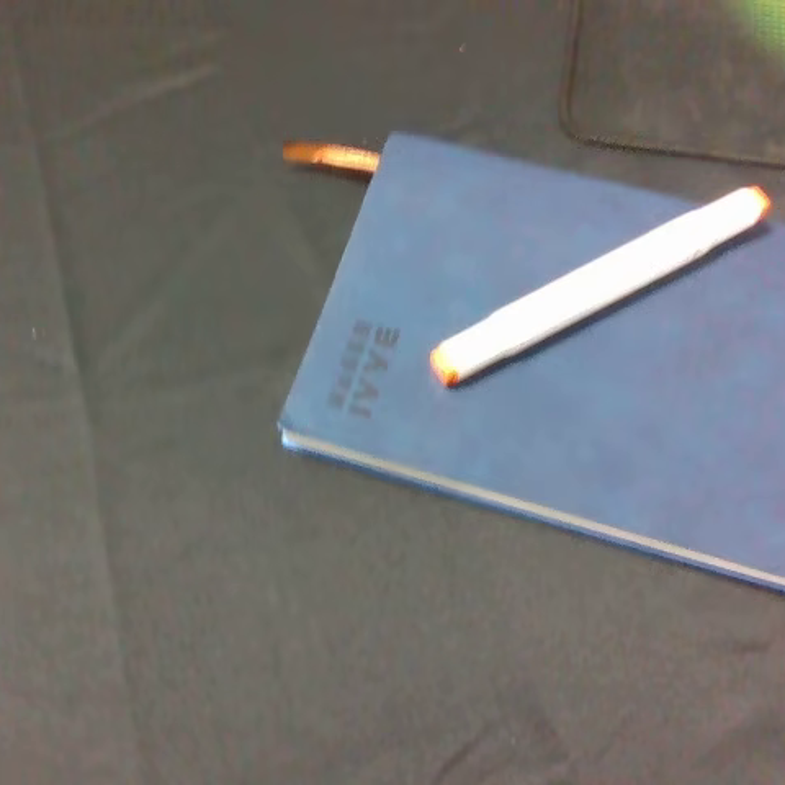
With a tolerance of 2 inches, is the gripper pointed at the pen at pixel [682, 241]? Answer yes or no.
no
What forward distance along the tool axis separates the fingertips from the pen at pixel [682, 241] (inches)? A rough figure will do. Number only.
11
